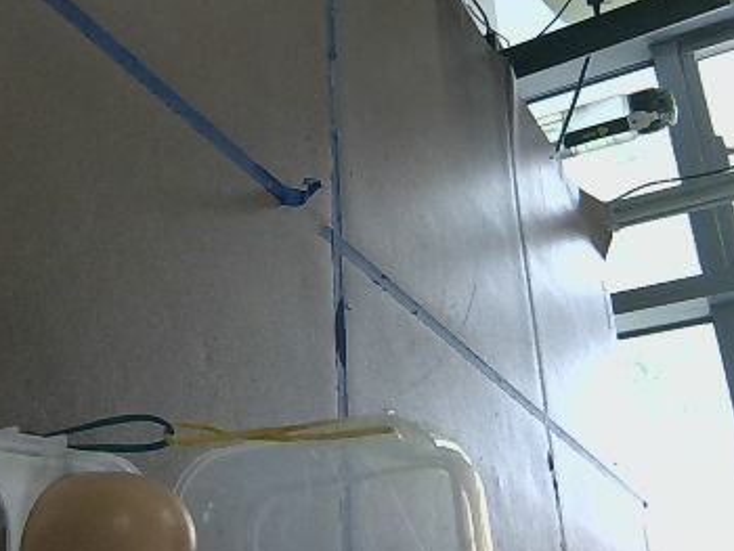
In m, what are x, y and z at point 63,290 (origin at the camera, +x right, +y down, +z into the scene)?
(-0.107, 0.005, 0.337)

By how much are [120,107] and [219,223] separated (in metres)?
0.077

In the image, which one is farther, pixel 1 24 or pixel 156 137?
pixel 156 137

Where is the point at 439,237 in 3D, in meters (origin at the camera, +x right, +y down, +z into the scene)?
(0.054, -0.028, 0.737)

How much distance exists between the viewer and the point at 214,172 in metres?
0.453

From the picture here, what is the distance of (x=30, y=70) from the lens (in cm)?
34.5

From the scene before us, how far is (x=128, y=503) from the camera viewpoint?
0.852 ft

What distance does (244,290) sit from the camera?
1.489 ft

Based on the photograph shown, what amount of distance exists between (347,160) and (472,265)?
226 mm

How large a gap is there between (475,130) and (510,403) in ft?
0.846

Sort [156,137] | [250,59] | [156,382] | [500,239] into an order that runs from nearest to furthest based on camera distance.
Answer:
[156,382]
[156,137]
[250,59]
[500,239]

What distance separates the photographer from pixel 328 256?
1.799 ft

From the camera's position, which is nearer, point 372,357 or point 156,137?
point 156,137

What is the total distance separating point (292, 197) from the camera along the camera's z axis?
1.704 ft

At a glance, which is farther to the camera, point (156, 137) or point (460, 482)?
point (156, 137)

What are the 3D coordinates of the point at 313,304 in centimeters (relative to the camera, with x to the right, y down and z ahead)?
(-2.9, 1.6, 51.8)

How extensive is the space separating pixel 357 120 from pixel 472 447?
24.3 centimetres

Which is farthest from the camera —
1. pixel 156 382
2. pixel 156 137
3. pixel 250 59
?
pixel 250 59

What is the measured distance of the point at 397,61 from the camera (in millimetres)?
741

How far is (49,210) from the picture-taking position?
1.112 feet

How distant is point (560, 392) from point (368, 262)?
427mm

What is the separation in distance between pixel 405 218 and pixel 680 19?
0.564 m

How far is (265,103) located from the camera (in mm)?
519
